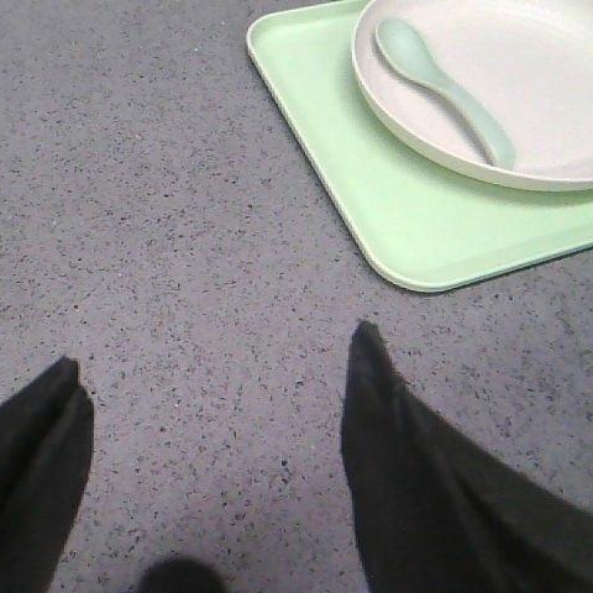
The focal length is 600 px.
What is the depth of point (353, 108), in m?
0.423
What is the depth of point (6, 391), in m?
0.301
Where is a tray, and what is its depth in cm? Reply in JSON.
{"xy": [414, 222], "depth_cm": 36.7}
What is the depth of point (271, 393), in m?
0.303
